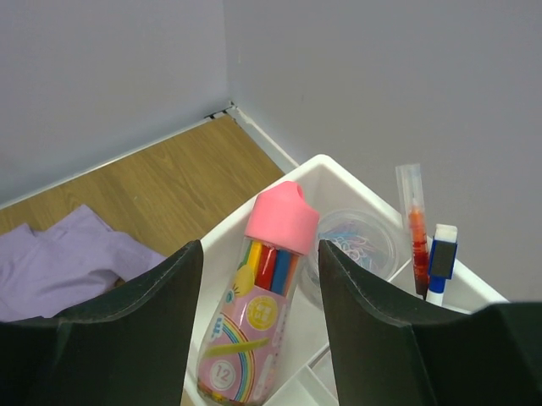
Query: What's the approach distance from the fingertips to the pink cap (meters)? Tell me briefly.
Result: 0.036 m forward.
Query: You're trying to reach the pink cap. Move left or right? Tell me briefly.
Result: Right, judging by the image.
